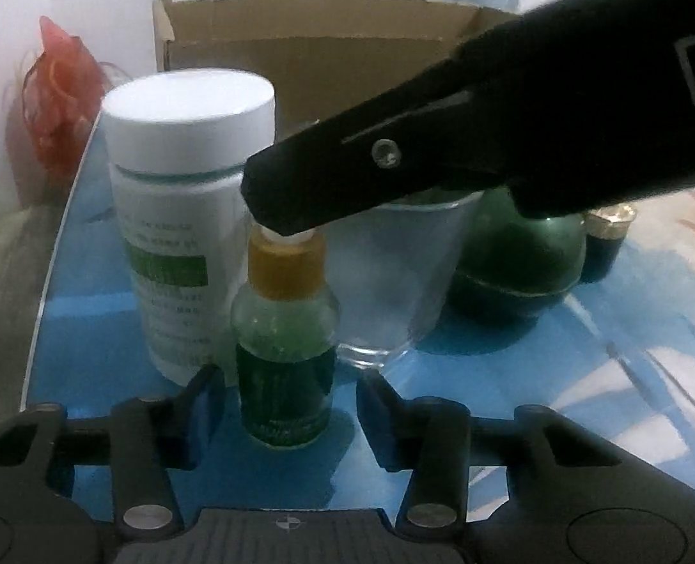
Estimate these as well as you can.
<question>How far into the scene is point [344, 282], counting from the camera? Tell me briefly.</question>
<answer>The camera is 6.2 in from point [344, 282].</answer>
<question>What's the range from the camera to point [610, 467]? Tell me briefly.</question>
<answer>Maybe 2.8 in.</answer>
<question>Camera-to-point [245, 92] range? Tell me briefly.</question>
<answer>Roughly 4.8 in.</answer>
<question>Need depth of point [149, 419] from the camera. Tell me briefly.</question>
<answer>Point [149, 419] sits about 3.5 in away.</answer>
